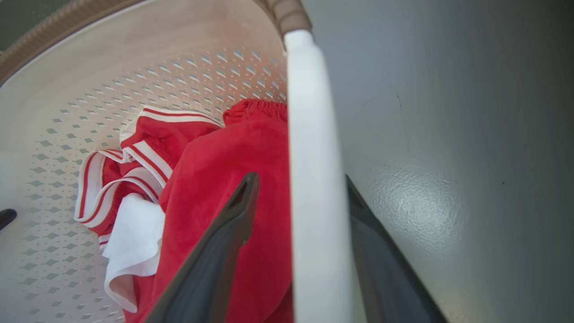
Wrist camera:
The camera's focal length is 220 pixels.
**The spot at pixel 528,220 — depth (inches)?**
6.0 inches

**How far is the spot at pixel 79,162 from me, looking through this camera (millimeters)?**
194 millimeters

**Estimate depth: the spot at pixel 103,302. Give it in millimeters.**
190 millimeters

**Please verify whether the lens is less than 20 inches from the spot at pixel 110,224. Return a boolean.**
True

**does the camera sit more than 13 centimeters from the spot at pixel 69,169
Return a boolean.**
True

